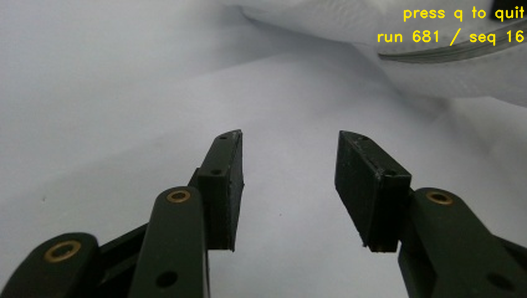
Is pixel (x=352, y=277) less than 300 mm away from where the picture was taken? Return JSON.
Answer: {"result": true}
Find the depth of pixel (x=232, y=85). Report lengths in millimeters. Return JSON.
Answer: {"result_mm": 195}
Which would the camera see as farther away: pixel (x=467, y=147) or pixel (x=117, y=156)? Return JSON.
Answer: {"result": "pixel (x=467, y=147)"}
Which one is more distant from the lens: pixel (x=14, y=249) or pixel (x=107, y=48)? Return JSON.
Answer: {"result": "pixel (x=107, y=48)"}
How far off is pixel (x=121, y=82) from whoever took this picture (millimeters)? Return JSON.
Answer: {"result_mm": 164}
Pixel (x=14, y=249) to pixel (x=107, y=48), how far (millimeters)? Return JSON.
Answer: {"result_mm": 124}
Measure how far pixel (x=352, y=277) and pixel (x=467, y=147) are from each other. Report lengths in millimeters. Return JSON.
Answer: {"result_mm": 202}
